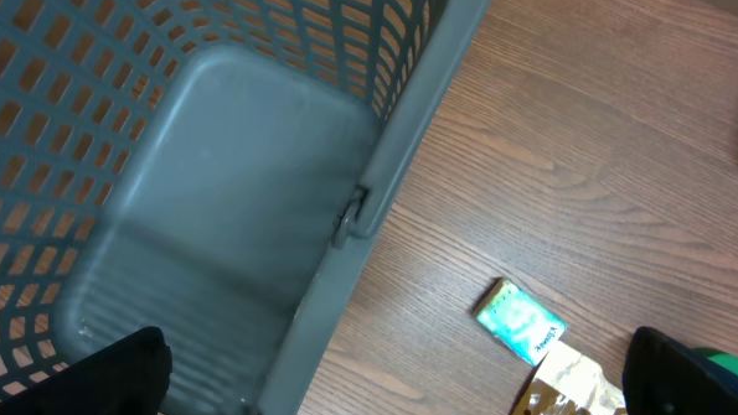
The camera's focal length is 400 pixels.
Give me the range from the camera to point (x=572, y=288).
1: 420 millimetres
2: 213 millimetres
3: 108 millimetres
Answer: 1: 420 millimetres
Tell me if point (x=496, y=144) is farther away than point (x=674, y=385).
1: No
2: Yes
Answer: 2: Yes
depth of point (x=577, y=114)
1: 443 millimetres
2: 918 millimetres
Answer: 1: 443 millimetres
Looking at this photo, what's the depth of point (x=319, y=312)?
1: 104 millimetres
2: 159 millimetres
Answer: 2: 159 millimetres
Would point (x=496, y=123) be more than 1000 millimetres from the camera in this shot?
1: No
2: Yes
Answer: 1: No
